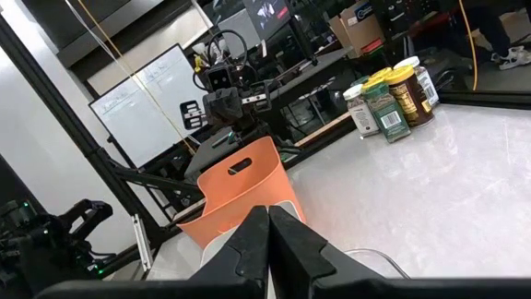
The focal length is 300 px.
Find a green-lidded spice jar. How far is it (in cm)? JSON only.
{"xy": [382, 102], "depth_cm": 55.6}
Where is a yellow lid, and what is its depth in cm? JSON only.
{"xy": [403, 73], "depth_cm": 53.6}
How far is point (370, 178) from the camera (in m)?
0.500
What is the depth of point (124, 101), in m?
3.410
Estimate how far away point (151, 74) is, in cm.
331.3
